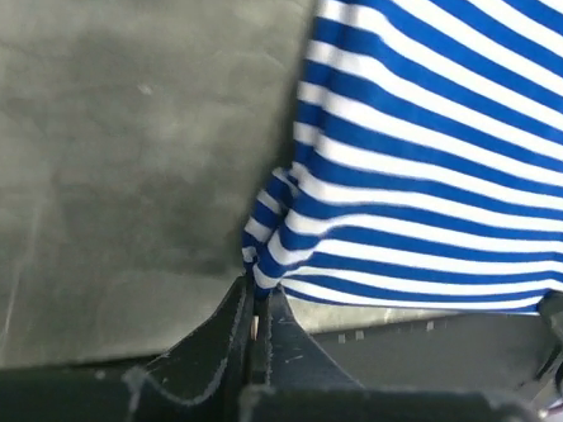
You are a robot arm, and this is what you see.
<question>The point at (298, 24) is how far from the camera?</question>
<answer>roughly 12.0 cm</answer>
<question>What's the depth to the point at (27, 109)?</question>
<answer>roughly 9.7 cm</answer>
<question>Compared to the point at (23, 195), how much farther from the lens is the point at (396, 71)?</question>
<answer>roughly 2.5 cm</answer>
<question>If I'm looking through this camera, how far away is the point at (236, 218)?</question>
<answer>roughly 14.2 cm</answer>
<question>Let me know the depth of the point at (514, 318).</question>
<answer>roughly 30.5 cm</answer>
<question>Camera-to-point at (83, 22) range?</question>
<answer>roughly 9.5 cm</answer>
